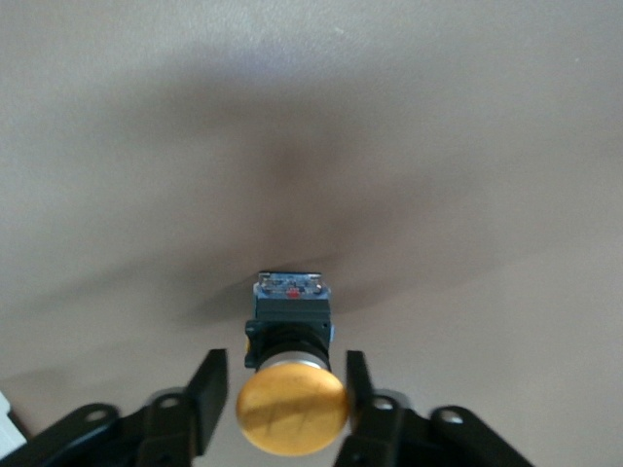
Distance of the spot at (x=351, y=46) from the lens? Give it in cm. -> 15.5
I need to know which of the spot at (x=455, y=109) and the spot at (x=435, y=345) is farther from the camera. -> spot at (x=435, y=345)
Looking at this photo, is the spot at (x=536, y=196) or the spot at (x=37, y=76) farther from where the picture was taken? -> spot at (x=536, y=196)
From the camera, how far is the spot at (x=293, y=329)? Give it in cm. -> 15.3
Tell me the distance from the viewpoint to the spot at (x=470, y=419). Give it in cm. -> 10.6
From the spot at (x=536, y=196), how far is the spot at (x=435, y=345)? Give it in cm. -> 10.0
